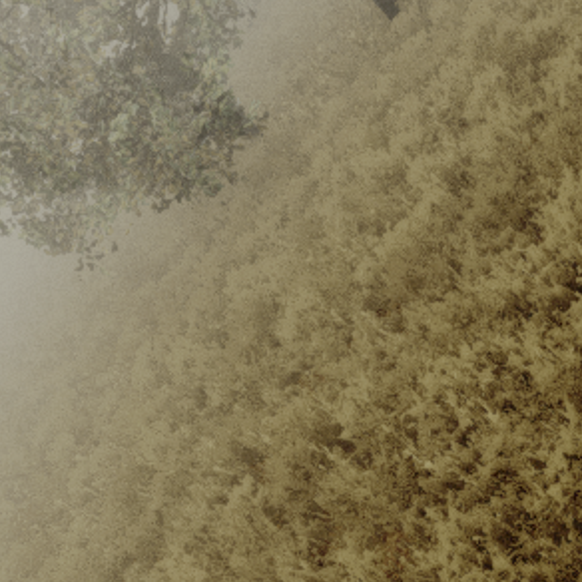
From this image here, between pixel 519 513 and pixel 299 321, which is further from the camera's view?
pixel 299 321

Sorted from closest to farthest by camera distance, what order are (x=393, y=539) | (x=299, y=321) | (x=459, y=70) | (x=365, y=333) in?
(x=393, y=539) < (x=365, y=333) < (x=299, y=321) < (x=459, y=70)

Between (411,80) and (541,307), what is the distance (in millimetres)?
5466

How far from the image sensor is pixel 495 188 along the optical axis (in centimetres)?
530

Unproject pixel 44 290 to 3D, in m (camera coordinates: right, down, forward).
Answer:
(-9.70, 0.23, 27.63)

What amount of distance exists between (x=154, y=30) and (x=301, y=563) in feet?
37.7

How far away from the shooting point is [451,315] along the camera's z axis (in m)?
4.45

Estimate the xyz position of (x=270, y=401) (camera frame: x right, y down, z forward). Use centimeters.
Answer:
(-19, 120, 667)

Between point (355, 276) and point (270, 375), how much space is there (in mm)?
1469

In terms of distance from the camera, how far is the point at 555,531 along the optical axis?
127 inches

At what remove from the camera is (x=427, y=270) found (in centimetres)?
546

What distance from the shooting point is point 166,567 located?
5.61m

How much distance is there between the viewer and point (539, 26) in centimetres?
682

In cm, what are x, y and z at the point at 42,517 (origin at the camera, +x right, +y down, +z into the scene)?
(-363, 343, 970)

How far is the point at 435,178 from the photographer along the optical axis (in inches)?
247

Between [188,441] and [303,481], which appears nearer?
[303,481]

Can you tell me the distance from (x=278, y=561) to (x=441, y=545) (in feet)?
5.73

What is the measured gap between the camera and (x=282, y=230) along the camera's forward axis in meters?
9.71

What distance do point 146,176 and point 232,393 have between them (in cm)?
509

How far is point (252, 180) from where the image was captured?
1210 cm

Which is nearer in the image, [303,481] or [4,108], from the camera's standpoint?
[303,481]

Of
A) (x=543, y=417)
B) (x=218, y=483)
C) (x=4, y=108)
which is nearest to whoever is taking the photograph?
(x=543, y=417)

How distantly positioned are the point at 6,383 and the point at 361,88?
47.0 feet
